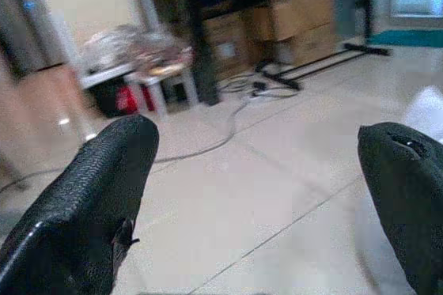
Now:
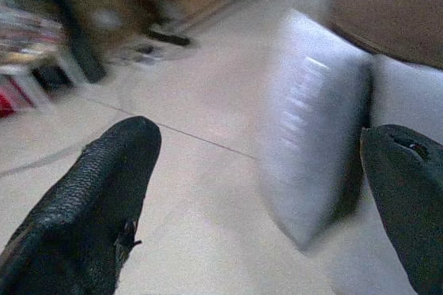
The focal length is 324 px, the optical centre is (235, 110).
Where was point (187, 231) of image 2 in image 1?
[272, 256]
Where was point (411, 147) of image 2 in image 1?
on the gripper
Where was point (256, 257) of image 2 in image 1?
out of view
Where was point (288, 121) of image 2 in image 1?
hidden
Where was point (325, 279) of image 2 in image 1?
out of view
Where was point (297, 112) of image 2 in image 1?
hidden
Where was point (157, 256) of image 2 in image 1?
[242, 269]
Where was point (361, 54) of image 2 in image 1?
out of view
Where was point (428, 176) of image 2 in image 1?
on the gripper
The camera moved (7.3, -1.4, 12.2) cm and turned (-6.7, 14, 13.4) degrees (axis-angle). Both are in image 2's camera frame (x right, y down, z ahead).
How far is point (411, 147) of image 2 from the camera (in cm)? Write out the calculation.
Match in image 1: it moves with the camera, so can't triangulate
Depth ~ 7.8 cm
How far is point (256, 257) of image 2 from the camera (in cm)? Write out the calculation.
Match in image 1: out of view, so can't triangulate
Depth ~ 65.9 cm
